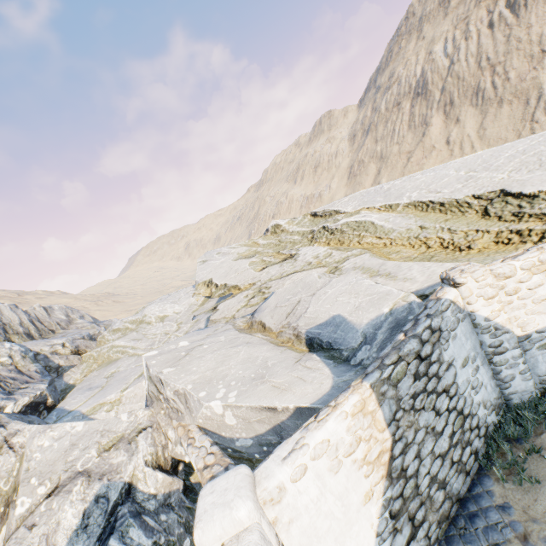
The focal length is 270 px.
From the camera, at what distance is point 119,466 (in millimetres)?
5641

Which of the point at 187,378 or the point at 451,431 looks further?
the point at 187,378

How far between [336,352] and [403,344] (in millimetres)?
1632

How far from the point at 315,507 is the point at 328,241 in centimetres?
1015

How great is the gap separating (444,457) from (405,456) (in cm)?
101

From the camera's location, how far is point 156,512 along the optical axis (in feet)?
17.3

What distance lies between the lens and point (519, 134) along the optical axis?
29.8m

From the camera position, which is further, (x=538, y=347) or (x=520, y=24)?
(x=520, y=24)

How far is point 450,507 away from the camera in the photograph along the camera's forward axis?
15.4ft

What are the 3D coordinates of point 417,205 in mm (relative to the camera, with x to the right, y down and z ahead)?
(5698, -2673, 10758)

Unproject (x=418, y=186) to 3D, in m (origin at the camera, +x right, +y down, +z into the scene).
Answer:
(6.11, -3.64, 11.46)

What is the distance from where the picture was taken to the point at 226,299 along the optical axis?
484 inches

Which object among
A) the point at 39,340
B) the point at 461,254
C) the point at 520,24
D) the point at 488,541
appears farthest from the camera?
the point at 520,24

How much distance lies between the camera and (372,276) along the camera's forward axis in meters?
8.70

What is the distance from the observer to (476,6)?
4316 centimetres

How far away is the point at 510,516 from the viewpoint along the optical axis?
435cm

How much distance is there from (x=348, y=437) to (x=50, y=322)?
89.0 feet

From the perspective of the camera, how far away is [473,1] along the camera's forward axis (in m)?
44.2

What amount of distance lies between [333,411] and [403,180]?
11.6 meters

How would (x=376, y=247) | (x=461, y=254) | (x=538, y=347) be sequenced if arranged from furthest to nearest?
(x=376, y=247)
(x=461, y=254)
(x=538, y=347)

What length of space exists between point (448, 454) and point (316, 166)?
82565 millimetres

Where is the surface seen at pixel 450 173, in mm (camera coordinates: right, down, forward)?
(7228, -4039, 11094)

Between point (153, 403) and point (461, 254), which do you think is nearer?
point (153, 403)
